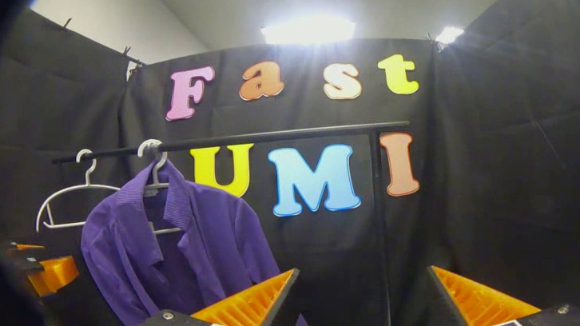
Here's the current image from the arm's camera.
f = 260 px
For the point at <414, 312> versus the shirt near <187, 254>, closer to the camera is the shirt near <187, 254>.
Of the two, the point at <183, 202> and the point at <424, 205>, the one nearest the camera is the point at <183, 202>.
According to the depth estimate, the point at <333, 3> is 2266 mm from the camera.
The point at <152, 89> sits 1315 mm from the camera.
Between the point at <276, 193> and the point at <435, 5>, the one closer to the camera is the point at <276, 193>.
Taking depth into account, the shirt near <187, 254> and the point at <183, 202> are 102 mm apart.
